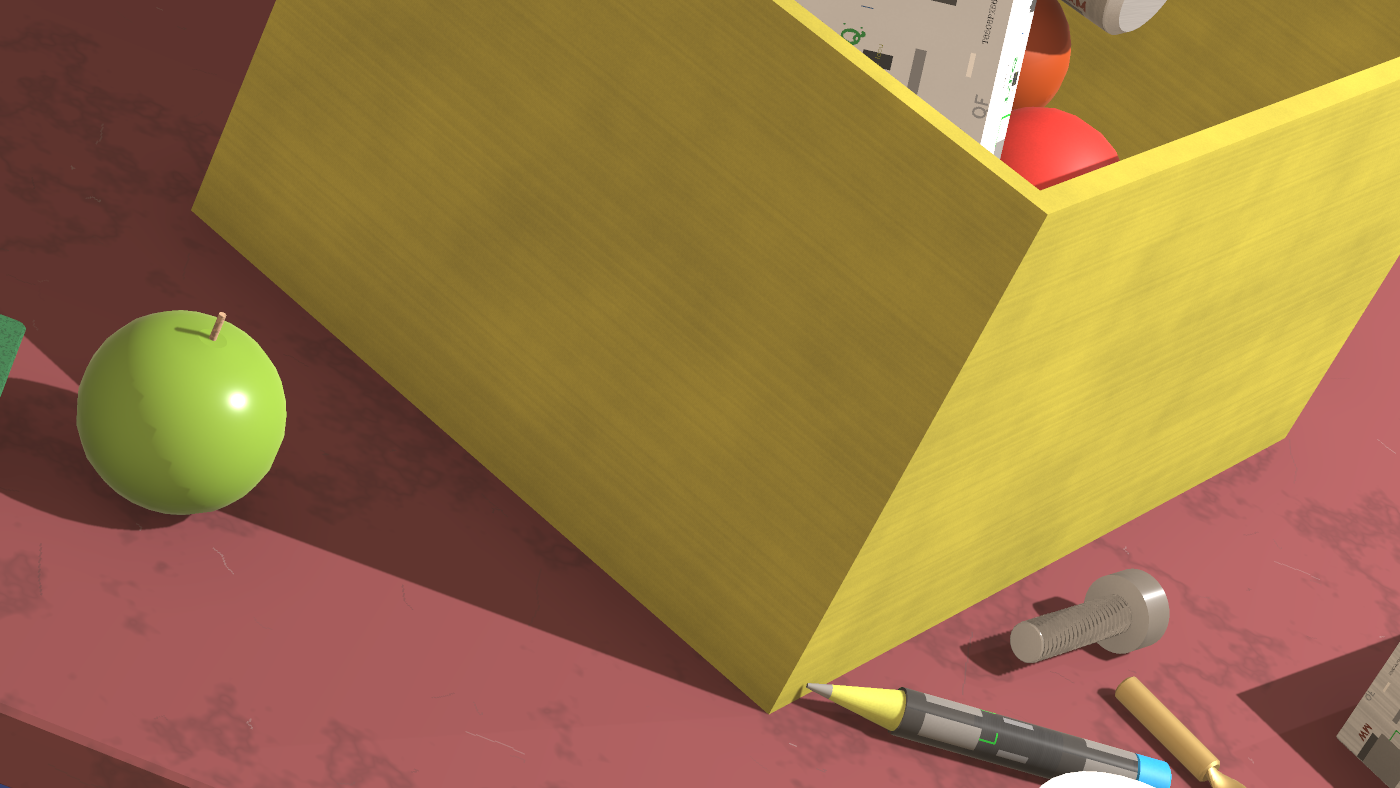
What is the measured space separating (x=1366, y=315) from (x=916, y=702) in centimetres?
51.3

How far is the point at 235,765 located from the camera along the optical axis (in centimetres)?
112.8

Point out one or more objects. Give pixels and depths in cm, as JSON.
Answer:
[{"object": "marker", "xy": [991, 735], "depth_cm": 128.1}]

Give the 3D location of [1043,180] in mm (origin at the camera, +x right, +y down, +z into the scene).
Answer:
(134, -83, 1413)

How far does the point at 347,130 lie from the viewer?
4.305 ft

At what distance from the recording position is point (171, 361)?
1.18m

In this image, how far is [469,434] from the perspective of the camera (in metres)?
1.31

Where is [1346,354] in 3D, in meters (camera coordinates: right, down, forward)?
(0.296, -0.018, 1.664)

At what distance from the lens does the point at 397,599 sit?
1.23 metres

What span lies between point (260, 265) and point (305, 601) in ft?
0.62

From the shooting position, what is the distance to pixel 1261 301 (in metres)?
1.41

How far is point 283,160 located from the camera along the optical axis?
133.4cm

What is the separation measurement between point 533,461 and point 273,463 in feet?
0.32

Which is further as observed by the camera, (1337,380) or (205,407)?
(1337,380)

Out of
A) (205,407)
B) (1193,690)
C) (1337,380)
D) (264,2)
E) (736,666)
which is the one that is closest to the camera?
(205,407)

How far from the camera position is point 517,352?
1.29m

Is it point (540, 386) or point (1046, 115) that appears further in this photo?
point (1046, 115)

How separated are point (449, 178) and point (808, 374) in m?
0.16
